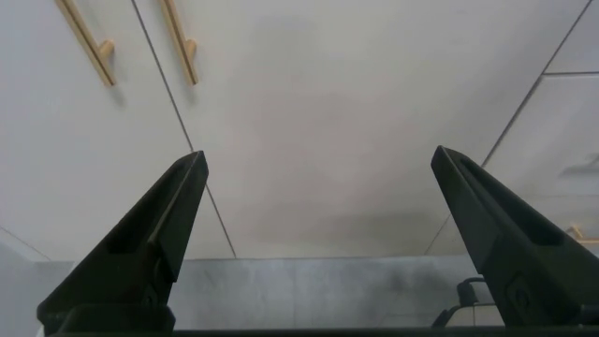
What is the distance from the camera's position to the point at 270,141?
0.370 m

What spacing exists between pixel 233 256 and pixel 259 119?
380 millimetres

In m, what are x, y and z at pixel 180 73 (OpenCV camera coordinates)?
(-0.115, -0.096, 0.293)

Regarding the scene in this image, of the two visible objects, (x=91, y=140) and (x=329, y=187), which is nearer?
(x=91, y=140)

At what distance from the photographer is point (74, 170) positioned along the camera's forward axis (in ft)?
1.317

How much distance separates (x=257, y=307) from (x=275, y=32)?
637 mm

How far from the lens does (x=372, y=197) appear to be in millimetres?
473

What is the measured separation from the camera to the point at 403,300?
28.11 inches

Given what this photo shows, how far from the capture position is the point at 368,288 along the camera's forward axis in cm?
73.5

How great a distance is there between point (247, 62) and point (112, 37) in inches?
4.66

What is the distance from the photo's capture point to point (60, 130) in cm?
34.4

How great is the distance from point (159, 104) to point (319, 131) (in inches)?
7.05

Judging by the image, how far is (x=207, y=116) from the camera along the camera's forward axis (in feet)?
1.104

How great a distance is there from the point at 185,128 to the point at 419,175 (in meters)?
0.321

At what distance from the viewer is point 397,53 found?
0.286 m

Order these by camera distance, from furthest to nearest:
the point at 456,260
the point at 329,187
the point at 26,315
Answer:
the point at 456,260 > the point at 26,315 > the point at 329,187

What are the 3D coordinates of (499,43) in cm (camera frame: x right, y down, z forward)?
(18.9, -12.1, 28.2)

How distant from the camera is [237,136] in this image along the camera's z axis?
361 millimetres

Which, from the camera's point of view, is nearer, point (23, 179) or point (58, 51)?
point (58, 51)

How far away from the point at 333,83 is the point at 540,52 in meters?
0.203

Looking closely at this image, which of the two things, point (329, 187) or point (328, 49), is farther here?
point (329, 187)

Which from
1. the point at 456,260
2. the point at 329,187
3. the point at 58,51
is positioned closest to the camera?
the point at 58,51

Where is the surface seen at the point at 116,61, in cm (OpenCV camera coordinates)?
(-17.1, -10.4, 28.1)
